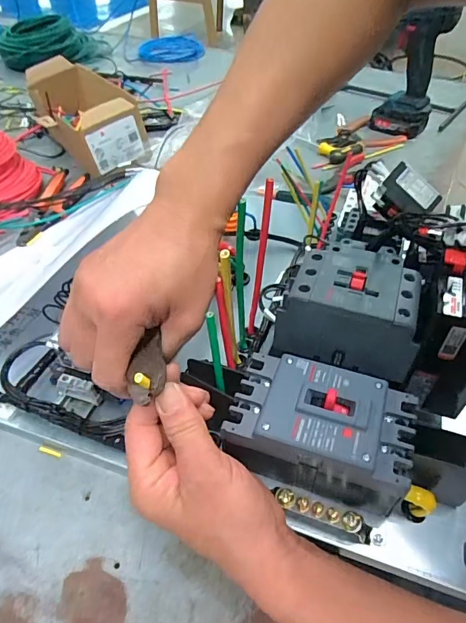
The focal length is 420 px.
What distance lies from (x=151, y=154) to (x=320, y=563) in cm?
62.0

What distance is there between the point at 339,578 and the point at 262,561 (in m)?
0.05

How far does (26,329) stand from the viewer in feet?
1.46

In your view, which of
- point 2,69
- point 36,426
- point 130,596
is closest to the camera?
point 130,596

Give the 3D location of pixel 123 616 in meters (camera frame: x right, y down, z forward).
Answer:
(-0.073, 0.205, 0.275)

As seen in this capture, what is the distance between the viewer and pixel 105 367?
0.876 ft

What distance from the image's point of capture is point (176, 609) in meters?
0.28

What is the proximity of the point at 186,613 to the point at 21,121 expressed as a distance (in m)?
0.86

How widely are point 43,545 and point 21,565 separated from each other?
18 millimetres

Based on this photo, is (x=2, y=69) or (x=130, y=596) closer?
(x=130, y=596)

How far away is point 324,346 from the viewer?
0.34 metres

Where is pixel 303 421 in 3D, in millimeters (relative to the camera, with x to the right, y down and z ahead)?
(49, 76, 288)

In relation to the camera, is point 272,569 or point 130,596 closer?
point 272,569

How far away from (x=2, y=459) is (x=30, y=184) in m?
0.44

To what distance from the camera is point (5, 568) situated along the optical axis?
297 mm

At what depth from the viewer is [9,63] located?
105.6 cm

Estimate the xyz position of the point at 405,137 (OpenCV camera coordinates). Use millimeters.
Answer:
(311, -312, 774)

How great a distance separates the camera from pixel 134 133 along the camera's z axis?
65.9 centimetres

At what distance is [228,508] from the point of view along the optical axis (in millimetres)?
245

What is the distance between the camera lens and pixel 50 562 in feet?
0.98

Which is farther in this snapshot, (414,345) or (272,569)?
(414,345)

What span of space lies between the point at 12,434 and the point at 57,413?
0.202 ft

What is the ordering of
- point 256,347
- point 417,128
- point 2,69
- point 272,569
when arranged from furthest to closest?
point 2,69, point 417,128, point 256,347, point 272,569
